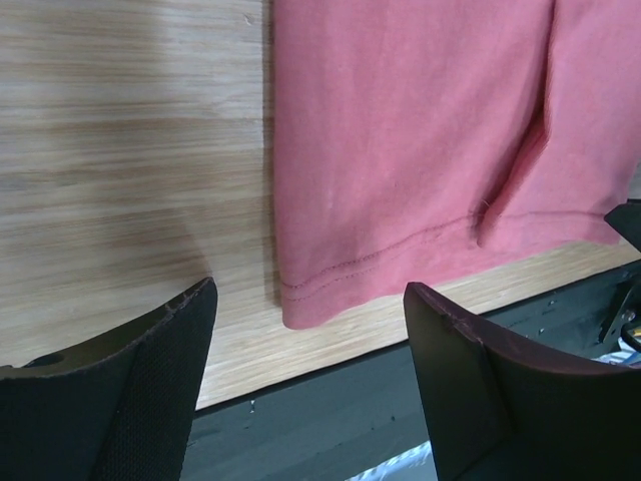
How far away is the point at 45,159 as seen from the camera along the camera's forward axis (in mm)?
108

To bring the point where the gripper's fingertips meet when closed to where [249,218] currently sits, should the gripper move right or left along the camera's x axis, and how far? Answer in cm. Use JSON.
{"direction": "left", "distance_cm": 2.3}

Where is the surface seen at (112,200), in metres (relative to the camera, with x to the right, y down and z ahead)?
(-0.065, -0.013, 0.121)

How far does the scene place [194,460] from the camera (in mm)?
189

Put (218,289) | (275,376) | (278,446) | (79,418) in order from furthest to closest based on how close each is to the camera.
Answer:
(278,446)
(275,376)
(218,289)
(79,418)

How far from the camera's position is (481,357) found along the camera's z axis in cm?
8.3

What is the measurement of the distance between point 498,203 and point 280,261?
0.367 feet

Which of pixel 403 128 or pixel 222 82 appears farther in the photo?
pixel 403 128

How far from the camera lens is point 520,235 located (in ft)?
0.69

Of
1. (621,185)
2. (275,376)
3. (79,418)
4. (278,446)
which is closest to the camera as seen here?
(79,418)

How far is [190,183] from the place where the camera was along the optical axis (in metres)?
0.13

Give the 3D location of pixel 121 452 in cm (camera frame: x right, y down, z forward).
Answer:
(-4.0, 4.1, 7.7)

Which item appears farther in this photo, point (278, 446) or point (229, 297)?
point (278, 446)

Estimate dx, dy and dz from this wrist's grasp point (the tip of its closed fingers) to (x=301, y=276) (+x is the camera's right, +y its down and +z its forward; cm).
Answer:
(-0.4, -0.5, 0.6)

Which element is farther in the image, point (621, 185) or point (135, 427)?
point (621, 185)

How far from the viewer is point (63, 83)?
0.10 m

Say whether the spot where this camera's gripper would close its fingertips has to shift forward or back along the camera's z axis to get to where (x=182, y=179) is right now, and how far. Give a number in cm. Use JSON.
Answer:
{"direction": "back", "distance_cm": 2.1}

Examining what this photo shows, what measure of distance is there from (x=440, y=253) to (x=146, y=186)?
14.2cm

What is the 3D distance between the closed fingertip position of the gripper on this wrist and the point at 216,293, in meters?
0.04

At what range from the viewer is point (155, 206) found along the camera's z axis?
0.420 feet

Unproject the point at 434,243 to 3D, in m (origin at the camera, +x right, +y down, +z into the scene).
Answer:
(0.057, 0.000, 0.198)

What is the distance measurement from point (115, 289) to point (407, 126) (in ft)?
0.41

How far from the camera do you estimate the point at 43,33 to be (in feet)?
0.32

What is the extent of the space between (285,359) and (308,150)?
0.333ft

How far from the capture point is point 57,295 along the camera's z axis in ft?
0.41

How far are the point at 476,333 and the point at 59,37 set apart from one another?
0.13 metres
